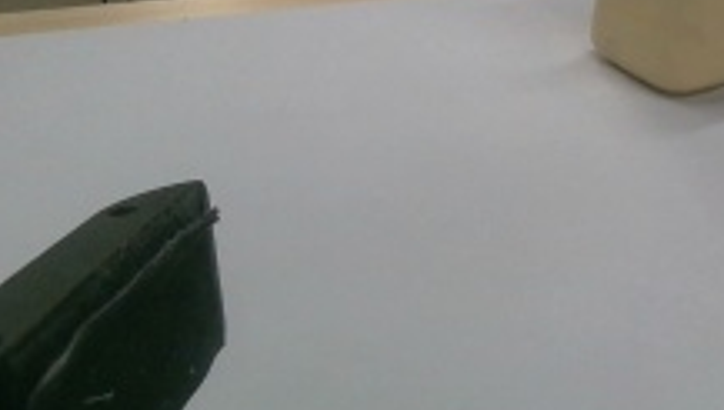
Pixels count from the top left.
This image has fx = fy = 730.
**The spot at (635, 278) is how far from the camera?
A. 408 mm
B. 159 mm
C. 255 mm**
C.

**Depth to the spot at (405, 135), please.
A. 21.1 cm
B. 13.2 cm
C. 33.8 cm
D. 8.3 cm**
C.

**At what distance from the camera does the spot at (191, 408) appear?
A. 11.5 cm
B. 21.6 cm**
B.

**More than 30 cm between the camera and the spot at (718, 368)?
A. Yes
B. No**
B.

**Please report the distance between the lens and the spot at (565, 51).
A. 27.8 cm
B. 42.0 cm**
B.

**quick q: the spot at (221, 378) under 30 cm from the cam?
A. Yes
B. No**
A.

